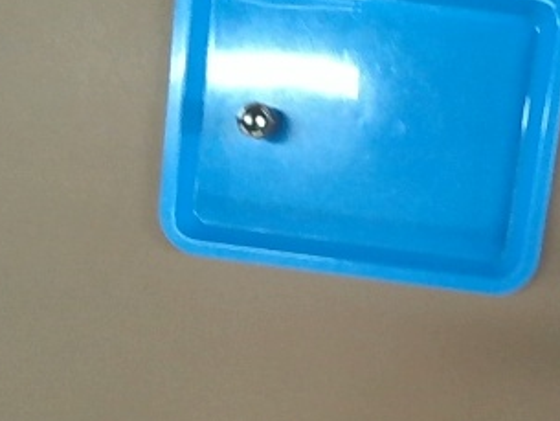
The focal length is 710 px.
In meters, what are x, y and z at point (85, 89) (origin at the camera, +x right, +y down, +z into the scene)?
(-0.171, -0.107, 0.675)

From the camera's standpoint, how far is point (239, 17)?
640 mm

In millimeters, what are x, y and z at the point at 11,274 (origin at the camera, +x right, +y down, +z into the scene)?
(-248, 62, 708)

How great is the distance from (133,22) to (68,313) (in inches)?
10.78

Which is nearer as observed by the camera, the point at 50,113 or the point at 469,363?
the point at 469,363

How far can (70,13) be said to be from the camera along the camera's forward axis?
67.0 centimetres

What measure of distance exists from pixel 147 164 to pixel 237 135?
8.8 cm

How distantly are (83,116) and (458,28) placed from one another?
34.3 cm

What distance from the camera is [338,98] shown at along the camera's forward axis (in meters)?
0.632

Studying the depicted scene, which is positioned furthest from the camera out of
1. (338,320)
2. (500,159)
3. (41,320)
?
(41,320)

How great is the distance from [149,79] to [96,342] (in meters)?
0.251

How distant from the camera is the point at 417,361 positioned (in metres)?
0.645

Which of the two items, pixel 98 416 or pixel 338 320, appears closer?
pixel 338 320

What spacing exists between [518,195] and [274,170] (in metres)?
0.218

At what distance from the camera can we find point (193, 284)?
2.218 ft

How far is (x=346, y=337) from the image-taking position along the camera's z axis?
2.149 ft

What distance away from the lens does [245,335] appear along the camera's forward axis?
2.207ft

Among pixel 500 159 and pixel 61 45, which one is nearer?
pixel 500 159

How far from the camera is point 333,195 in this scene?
0.642 meters

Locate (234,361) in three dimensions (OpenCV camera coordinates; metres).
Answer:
(-0.042, 0.142, 0.677)

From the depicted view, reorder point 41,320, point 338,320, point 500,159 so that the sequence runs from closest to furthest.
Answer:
point 500,159 → point 338,320 → point 41,320

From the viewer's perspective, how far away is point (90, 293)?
2.281ft

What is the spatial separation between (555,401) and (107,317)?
16.83 inches
